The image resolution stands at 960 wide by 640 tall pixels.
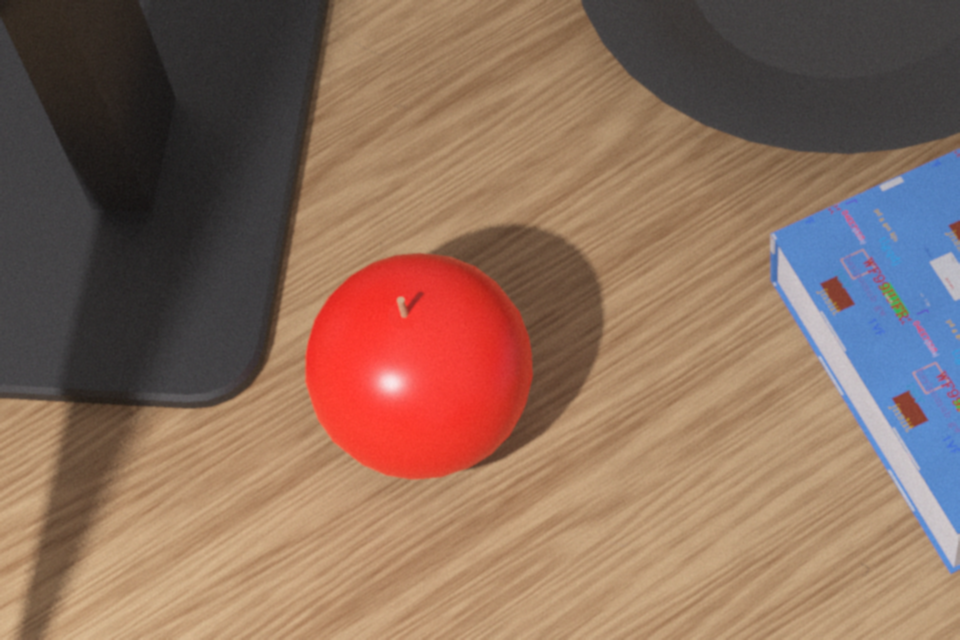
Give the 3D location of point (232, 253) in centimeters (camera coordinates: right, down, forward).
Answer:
(-9.7, -2.6, 92.0)

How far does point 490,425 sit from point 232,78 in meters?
0.22

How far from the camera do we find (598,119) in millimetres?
944

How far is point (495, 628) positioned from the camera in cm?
84.1

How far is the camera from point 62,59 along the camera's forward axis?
845 millimetres

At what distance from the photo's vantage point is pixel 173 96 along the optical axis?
3.135 feet

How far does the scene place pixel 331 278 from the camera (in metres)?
0.92

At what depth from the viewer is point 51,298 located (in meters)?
0.92

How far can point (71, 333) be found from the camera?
0.91 m

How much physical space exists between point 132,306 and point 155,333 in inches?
0.63

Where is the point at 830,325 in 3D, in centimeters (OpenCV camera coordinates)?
(12.7, 0.2, 84.7)

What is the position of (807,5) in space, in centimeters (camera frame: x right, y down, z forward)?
(13.4, -12.8, 95.6)

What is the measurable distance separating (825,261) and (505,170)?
0.14 metres

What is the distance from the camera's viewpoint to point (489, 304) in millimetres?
831

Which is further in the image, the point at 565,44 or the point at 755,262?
the point at 565,44

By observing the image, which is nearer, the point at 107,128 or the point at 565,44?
the point at 107,128

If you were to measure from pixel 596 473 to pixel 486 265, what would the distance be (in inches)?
3.97

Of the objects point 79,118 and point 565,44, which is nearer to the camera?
point 79,118

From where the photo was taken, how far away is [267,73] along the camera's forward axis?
3.152ft

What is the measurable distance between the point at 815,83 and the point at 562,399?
0.17m

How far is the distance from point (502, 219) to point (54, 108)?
0.18 m
